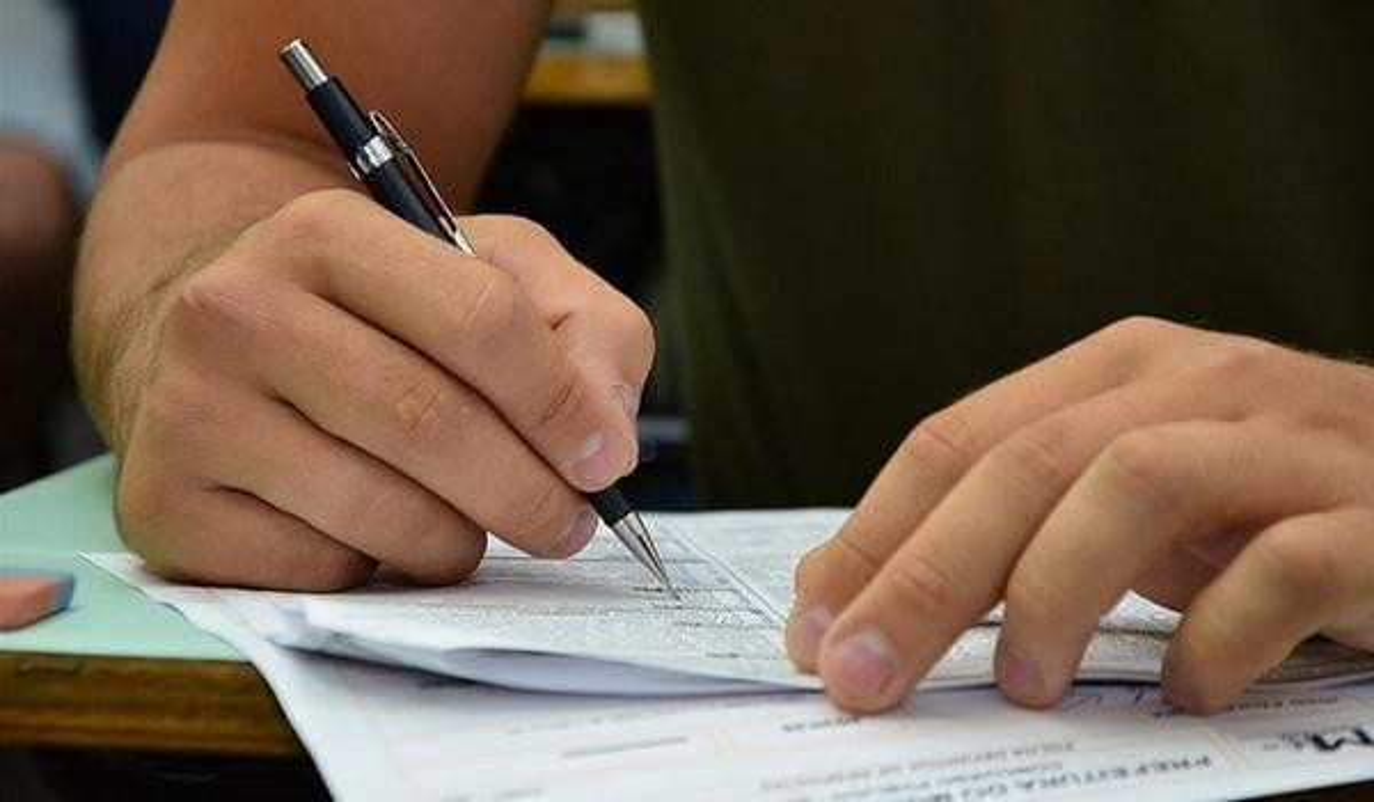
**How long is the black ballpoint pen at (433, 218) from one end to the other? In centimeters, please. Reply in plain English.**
The estimate for the length of the black ballpoint pen at (433, 218) is 13.3 cm.

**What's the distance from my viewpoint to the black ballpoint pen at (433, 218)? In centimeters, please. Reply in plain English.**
The depth at the black ballpoint pen at (433, 218) is 55.8 cm.

